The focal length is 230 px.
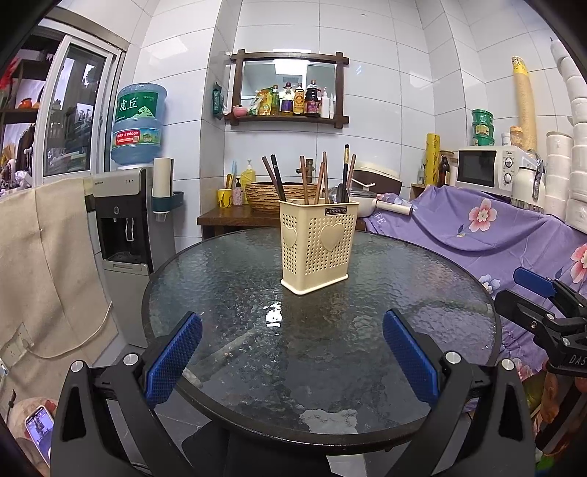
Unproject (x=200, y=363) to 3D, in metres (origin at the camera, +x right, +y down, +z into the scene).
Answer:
(-0.108, 0.136, 0.222)

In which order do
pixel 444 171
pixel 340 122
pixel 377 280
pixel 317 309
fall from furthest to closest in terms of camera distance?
pixel 340 122 → pixel 444 171 → pixel 377 280 → pixel 317 309

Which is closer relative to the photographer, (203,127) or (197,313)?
(197,313)

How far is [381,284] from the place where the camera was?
43.2 cm

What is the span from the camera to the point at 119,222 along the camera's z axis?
785mm

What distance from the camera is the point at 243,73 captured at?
3.776ft

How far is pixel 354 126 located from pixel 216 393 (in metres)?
1.52

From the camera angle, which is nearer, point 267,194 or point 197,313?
point 197,313

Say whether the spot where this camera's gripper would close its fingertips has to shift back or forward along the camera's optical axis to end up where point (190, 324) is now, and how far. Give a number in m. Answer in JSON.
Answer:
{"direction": "back", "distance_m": 0.034}

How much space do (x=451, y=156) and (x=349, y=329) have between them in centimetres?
137.0

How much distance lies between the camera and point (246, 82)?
1.18 metres

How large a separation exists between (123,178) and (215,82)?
72.8cm

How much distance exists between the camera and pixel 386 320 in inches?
4.10

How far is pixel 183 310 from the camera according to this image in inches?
12.53

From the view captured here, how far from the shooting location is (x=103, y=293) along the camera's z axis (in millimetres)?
824

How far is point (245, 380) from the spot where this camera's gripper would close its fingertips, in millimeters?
143

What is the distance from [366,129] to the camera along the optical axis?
1287 millimetres

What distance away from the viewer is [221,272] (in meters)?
0.46

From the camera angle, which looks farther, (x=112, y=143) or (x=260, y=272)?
(x=112, y=143)

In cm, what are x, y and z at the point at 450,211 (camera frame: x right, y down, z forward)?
(79.3, -17.9, 92.7)

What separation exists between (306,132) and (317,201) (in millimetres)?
1100

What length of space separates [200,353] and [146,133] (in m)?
0.96

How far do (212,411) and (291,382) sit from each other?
89 millimetres

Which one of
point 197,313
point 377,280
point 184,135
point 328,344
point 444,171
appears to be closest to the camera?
point 328,344

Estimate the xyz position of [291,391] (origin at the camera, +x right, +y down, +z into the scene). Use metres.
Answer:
(-0.002, 0.148, 0.197)

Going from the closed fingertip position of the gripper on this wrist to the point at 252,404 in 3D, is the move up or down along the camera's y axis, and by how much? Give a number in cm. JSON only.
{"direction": "down", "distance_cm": 11.9}

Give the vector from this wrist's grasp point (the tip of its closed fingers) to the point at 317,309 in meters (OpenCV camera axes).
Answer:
(0.039, 0.064, 0.218)
